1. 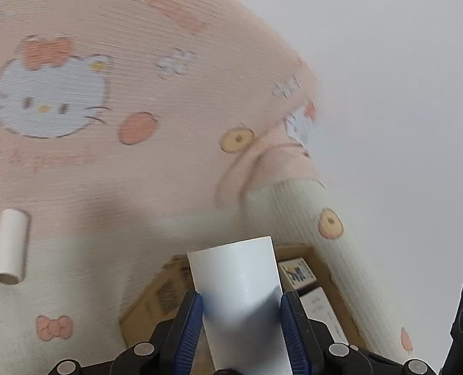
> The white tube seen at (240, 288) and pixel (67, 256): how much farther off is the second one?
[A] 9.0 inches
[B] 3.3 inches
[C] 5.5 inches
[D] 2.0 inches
A
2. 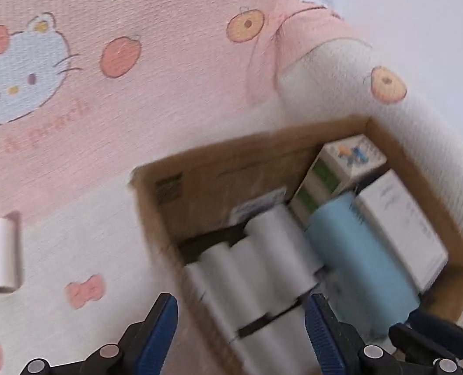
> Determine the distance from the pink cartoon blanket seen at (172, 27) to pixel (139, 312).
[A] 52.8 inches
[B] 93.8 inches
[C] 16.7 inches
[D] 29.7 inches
C
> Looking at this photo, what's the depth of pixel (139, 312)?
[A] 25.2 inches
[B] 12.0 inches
B
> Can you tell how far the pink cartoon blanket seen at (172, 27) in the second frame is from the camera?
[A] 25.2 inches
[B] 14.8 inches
B
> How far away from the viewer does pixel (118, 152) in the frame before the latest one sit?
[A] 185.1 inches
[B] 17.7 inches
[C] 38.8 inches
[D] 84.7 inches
B
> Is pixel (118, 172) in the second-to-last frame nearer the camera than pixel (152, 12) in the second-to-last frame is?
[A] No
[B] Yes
A
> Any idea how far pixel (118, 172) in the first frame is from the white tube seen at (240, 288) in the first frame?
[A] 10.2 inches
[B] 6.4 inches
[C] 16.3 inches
C
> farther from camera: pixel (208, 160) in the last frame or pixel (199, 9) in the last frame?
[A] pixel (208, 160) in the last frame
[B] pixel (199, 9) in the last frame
B
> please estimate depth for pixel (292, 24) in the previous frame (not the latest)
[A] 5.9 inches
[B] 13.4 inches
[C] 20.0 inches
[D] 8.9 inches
C
